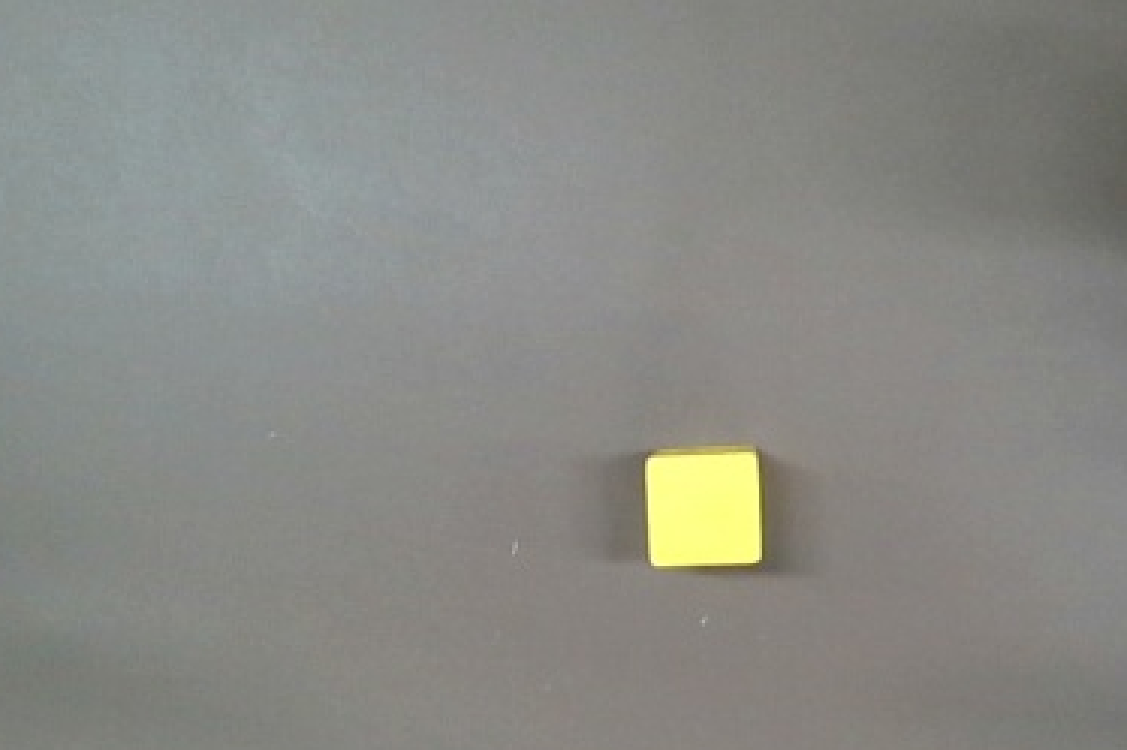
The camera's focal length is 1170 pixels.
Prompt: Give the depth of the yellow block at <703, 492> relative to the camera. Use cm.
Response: 51.6 centimeters

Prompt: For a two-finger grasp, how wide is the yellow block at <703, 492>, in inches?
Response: 1.9 inches

